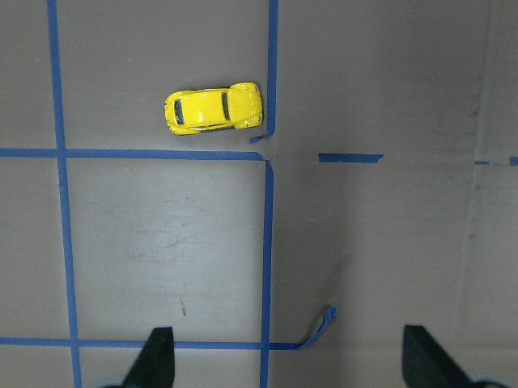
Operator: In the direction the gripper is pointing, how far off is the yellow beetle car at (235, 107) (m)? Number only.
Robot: 0.249
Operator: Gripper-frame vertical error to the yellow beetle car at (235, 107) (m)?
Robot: 0.126 up
